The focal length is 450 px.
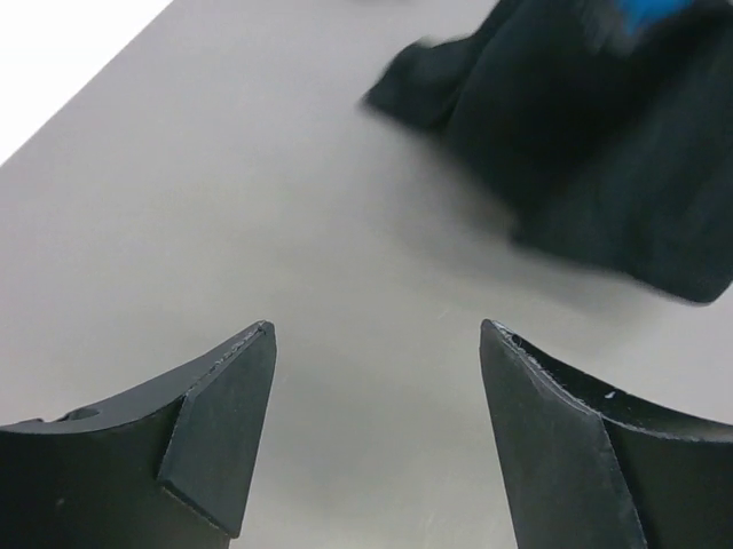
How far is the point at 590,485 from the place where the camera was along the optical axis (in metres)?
0.07

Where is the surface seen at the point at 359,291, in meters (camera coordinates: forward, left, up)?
(0.325, 0.010, -0.012)

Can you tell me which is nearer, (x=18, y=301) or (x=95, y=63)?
(x=18, y=301)

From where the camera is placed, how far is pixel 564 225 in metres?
0.28

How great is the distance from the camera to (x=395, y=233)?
34.7 centimetres

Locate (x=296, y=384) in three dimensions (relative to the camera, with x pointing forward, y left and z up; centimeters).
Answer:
(29.5, 5.0, -7.2)

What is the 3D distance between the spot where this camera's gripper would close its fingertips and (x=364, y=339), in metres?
0.16

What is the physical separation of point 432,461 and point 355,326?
101 mm

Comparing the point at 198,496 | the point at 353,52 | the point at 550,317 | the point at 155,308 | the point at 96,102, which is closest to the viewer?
the point at 198,496

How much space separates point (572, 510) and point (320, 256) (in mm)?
270

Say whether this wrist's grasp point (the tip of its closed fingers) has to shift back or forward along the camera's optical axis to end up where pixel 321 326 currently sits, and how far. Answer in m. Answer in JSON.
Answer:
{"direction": "forward", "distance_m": 0.163}

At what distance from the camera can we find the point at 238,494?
0.373 feet

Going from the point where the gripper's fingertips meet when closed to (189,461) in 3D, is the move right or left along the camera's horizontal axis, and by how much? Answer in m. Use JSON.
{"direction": "left", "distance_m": 0.036}

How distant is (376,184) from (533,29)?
6.09 inches

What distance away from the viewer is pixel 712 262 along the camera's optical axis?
240mm

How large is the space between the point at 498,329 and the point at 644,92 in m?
0.18

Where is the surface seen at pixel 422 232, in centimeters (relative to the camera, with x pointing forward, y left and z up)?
(34.9, -3.9, 3.3)

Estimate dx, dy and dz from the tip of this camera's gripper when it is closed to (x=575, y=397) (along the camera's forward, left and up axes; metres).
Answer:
(-0.065, -0.037, -0.004)

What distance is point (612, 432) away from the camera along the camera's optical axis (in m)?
0.07

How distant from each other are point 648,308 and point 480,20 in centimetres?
32.4

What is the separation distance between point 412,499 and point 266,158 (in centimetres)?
27.2

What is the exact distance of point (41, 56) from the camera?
32.6cm

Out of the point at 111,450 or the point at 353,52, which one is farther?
the point at 353,52

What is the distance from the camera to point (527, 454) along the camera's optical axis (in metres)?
0.10

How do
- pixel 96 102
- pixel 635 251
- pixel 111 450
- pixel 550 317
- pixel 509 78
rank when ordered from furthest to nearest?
pixel 96 102, pixel 550 317, pixel 509 78, pixel 635 251, pixel 111 450

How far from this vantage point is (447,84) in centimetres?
38.0

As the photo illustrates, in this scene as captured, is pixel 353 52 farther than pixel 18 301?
Yes
